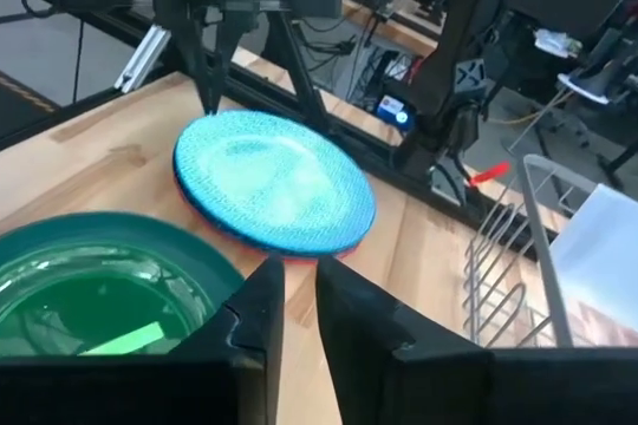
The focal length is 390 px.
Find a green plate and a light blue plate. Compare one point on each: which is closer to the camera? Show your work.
Green plate: at (95, 282), depth ≈ 26.5 cm
Light blue plate: at (271, 182), depth ≈ 39.8 cm
Comparison: 26.5 < 39.8
Closer to the camera: green plate
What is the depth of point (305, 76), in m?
0.504
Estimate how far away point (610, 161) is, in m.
3.738
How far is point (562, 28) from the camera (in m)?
2.874
